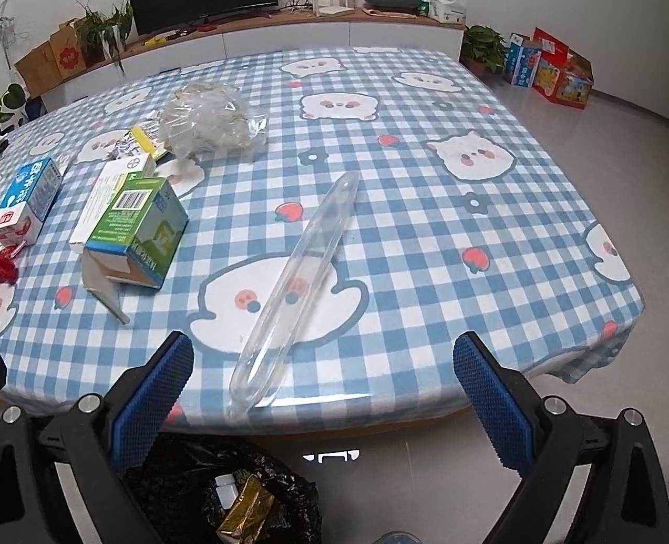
range the spot at pixel (317,278) to the spot at pixel (397,189) (centimeters): 12
depth reading for the spot at pixel (224,391) (centimeters): 19
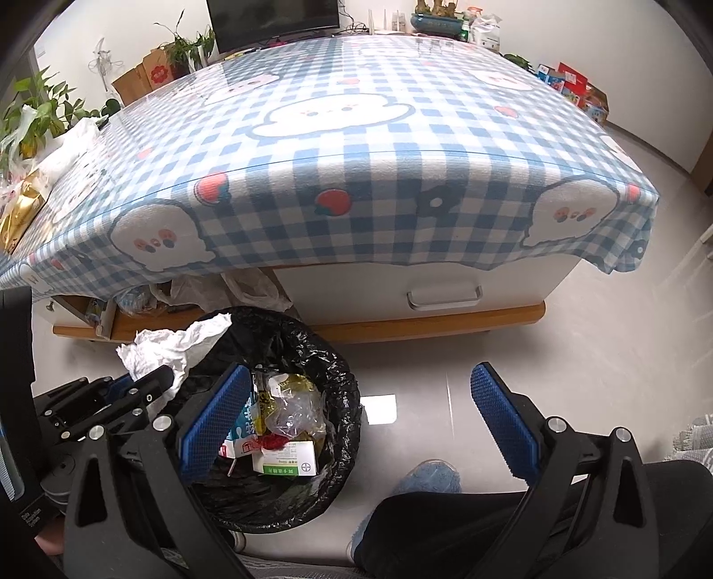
range the spot at pixel (216,405) to the spot at pixel (276,79) (centimeters): 35
depth reading for the spot at pixel (542,386) (centimeters): 50
